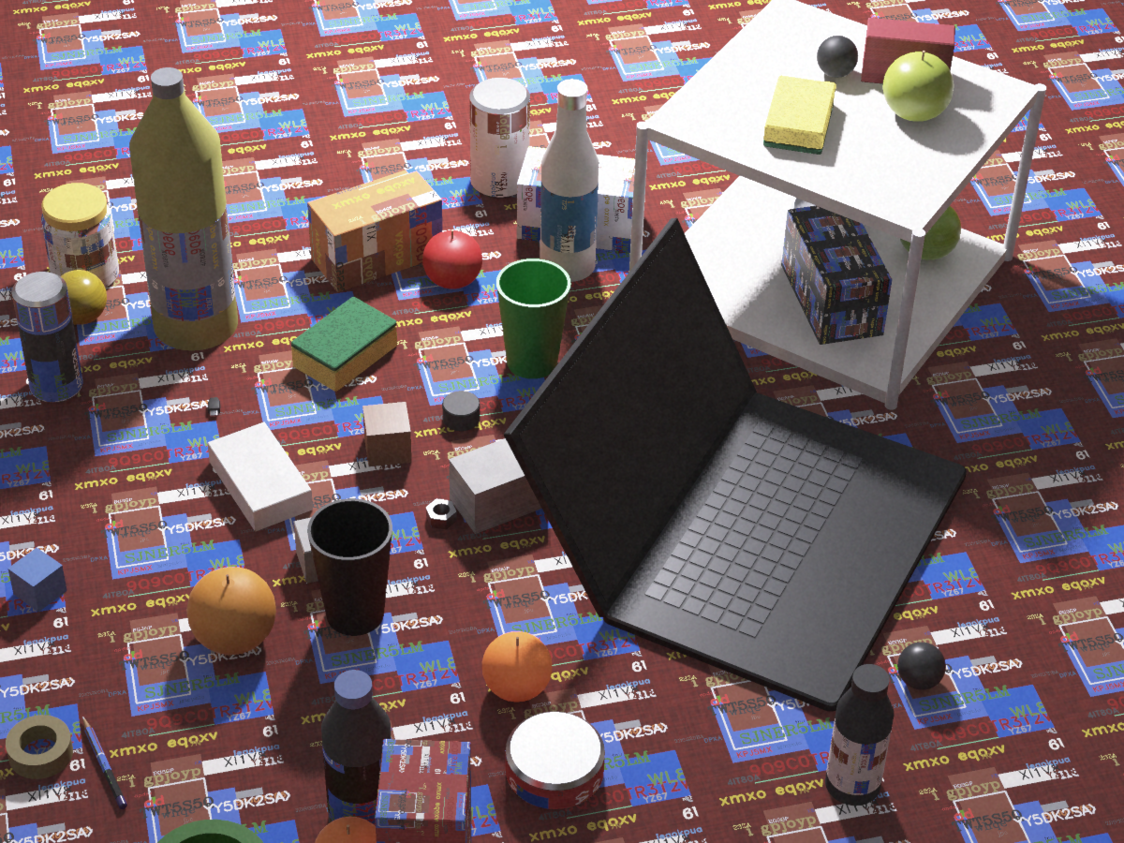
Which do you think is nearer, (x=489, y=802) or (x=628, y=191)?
(x=489, y=802)

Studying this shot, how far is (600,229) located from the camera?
2498 millimetres

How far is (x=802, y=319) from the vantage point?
2.415m

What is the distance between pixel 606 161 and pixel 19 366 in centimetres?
66.0

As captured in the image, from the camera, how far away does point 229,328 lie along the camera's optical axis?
2.394 m

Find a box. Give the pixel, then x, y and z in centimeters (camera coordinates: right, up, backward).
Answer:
(835, 274), at (27.8, 14.9, -234.9)

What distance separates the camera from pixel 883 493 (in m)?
2.237

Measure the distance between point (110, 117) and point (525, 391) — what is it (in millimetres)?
666

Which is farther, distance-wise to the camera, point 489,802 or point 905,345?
point 905,345

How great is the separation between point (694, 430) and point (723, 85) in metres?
0.370

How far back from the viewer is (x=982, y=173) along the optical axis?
262.9 centimetres

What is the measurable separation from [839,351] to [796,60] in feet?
1.001

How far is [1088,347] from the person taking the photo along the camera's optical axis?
2.415 meters

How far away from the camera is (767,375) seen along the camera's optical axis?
237.5 centimetres

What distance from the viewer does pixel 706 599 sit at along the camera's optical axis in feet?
6.991

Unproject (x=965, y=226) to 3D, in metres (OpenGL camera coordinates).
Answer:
(0.447, 0.216, -2.559)

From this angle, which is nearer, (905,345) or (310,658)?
(310,658)

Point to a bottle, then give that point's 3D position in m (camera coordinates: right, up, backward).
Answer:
(183, 219), at (-0.372, 0.198, -2.266)

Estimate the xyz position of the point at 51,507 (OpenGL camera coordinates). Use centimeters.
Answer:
(-49.0, -8.2, -221.8)
